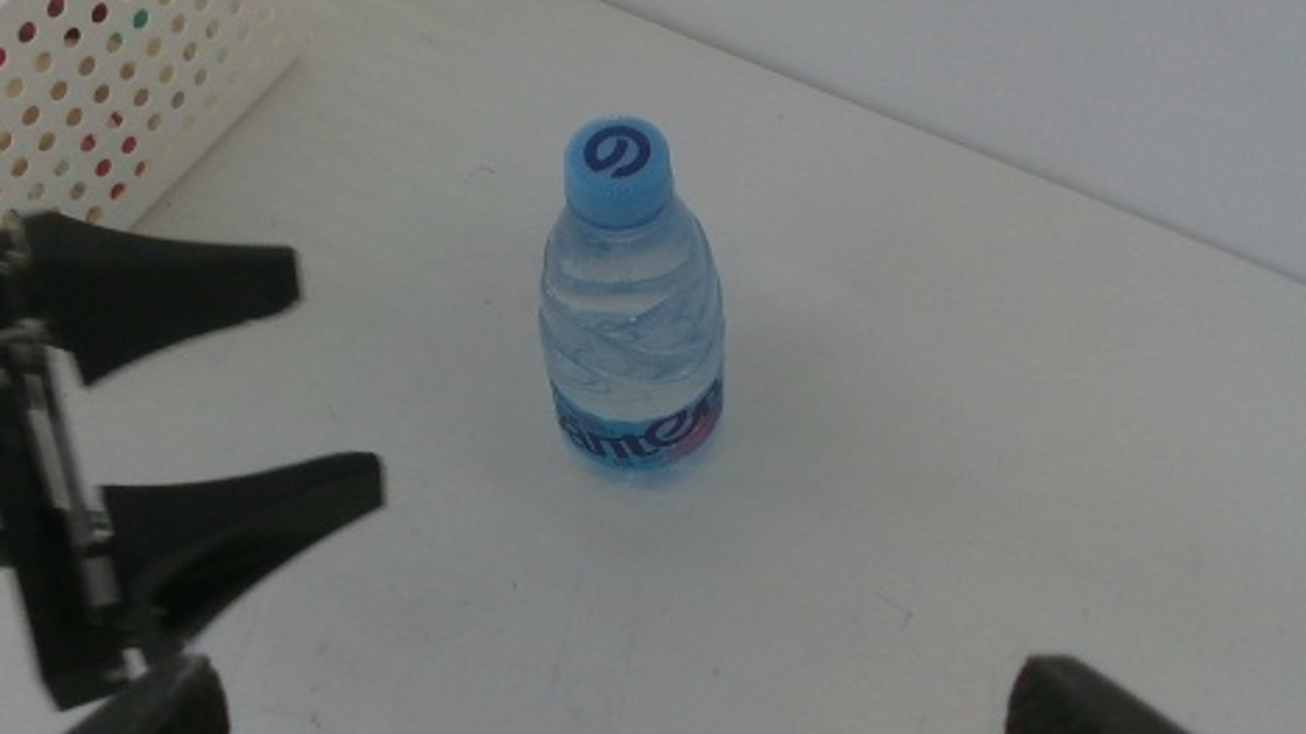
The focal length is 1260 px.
Can I get the width of the bottle @ (634, 319)? Measure in centimetres. Tell me briefly. Answer: From the image, the width of the bottle @ (634, 319) is estimated at 6.1 cm.
What's the depth of the dustbin @ (73, 40) in this frame? Measure in centimetres. Tell me briefly. Answer: The dustbin @ (73, 40) appears at a camera distance of 50.4 cm.
